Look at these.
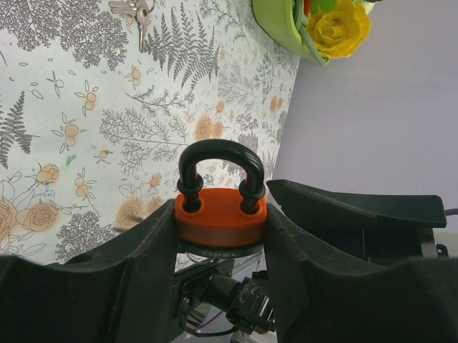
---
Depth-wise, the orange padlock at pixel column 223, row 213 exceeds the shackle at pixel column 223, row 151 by 0.029m.
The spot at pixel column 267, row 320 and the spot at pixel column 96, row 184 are 0.360m apart.
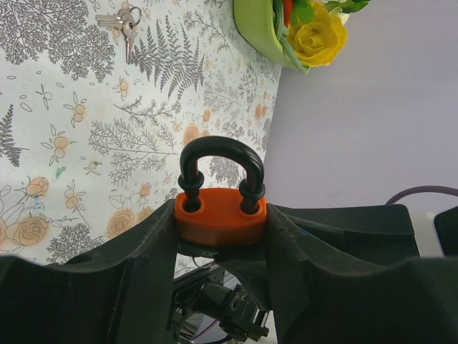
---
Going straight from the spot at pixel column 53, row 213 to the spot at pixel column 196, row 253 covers 0.194m.
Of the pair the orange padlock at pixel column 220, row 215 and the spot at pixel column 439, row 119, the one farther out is the spot at pixel column 439, row 119.
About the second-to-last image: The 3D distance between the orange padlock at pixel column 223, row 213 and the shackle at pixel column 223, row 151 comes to 0.038m.
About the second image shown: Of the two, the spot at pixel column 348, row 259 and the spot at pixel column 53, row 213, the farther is the spot at pixel column 53, row 213.
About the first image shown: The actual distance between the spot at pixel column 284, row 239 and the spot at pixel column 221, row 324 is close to 0.679m.
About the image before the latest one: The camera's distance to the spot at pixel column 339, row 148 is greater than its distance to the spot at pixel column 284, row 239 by 0.626m.
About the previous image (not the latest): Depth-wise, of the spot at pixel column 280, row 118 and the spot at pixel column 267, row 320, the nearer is the spot at pixel column 267, row 320.
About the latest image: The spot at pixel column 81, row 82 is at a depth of 0.262m.
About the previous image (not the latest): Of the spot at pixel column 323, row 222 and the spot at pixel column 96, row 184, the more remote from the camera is the spot at pixel column 96, row 184.
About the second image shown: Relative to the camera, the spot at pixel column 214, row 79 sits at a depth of 0.473m.
